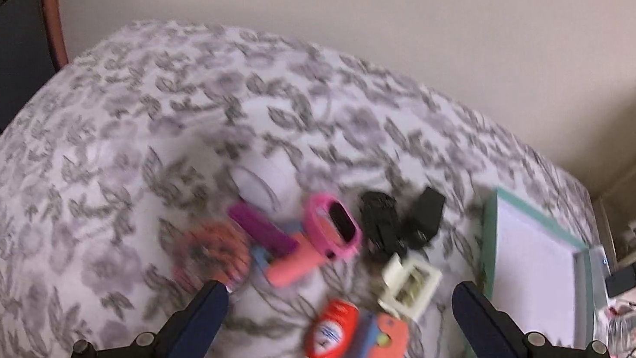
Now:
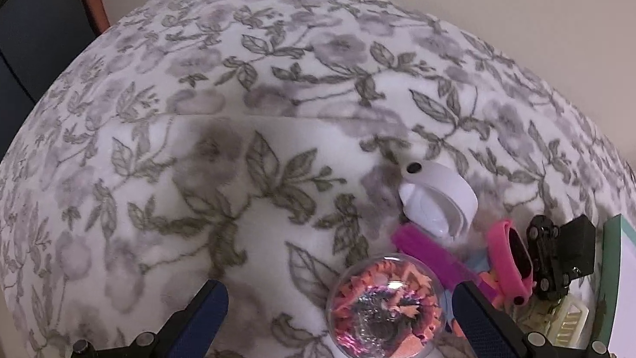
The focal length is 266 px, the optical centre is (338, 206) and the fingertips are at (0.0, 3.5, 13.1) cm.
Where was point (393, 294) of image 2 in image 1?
[212, 244]
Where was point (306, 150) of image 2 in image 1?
[180, 158]
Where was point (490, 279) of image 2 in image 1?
[304, 240]
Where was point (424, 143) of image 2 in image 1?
[263, 145]
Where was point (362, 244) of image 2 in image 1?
[206, 217]
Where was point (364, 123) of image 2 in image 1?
[222, 136]
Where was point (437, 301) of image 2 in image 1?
[248, 251]
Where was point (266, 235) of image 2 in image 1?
[148, 214]
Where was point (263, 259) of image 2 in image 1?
[144, 230]
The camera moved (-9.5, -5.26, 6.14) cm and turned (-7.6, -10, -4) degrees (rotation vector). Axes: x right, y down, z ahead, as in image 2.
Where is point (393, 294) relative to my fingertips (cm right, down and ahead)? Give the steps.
Match in image 1: (212, 244)
Lens distortion: too large to triangulate
Estimated depth: about 14.1 cm
Right of the camera: about 3.1 cm
Down from the camera: about 4.9 cm
Offset = (right, down, depth) - fingertips = (3.1, 4.9, 14.1) - (0.0, 3.5, 13.1) = (3.1, 1.4, 1.0) cm
Between the fingers? maybe
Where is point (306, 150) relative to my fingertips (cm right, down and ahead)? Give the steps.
Match in image 1: (180, 158)
Lens distortion: too large to triangulate
Estimated depth: about 19.8 cm
Right of the camera = (x - centre x) * depth / focal length = (306 - 338) * 19.8 / 266 = -2.4 cm
Down from the camera = (y - centre y) * depth / focal length = (150 - 206) * 19.8 / 266 = -4.2 cm
Offset = (right, down, depth) - fingertips = (-2.4, -4.2, 19.8) - (0.0, 3.5, 13.1) = (-2.4, -7.7, 6.7) cm
Between the fingers? no
